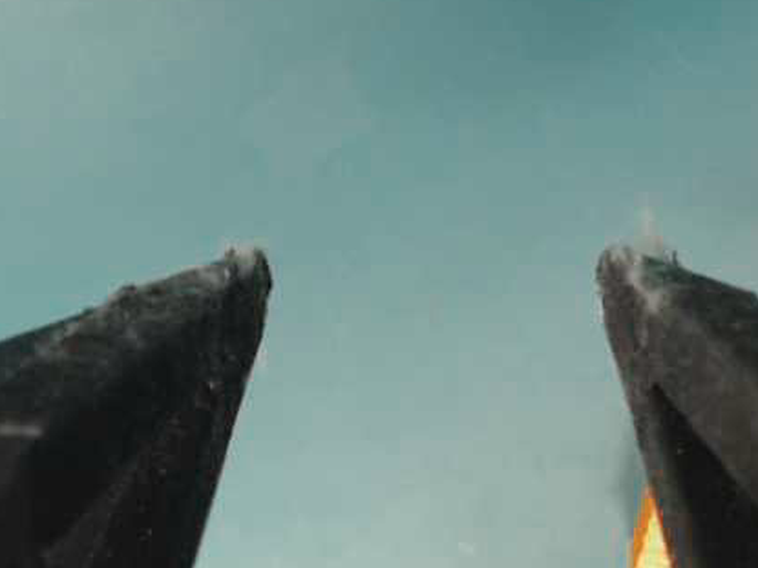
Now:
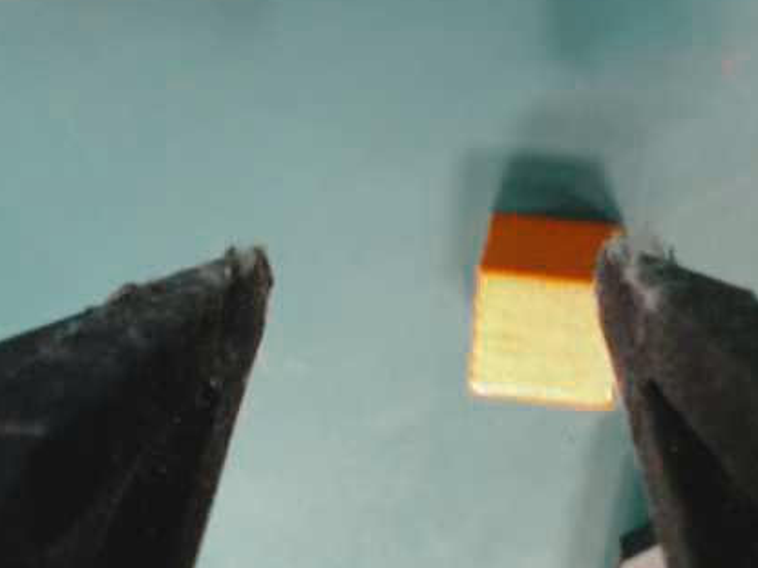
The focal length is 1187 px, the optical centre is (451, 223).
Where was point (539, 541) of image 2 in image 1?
out of view
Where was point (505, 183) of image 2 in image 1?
hidden
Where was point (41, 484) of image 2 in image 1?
on the gripper
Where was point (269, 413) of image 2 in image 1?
out of view
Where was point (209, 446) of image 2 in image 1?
on the gripper
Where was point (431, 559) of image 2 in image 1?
out of view
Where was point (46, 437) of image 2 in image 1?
on the gripper
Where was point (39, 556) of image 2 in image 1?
on the gripper
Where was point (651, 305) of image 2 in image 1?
on the gripper
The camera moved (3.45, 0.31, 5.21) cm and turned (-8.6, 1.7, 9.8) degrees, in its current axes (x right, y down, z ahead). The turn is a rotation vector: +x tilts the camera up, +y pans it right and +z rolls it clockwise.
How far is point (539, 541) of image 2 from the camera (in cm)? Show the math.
Same point in image 1: out of view, so can't triangulate
Depth ≈ 23.3 cm
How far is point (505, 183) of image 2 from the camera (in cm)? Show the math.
Same point in image 1: hidden, so can't triangulate
Depth ≈ 20.6 cm
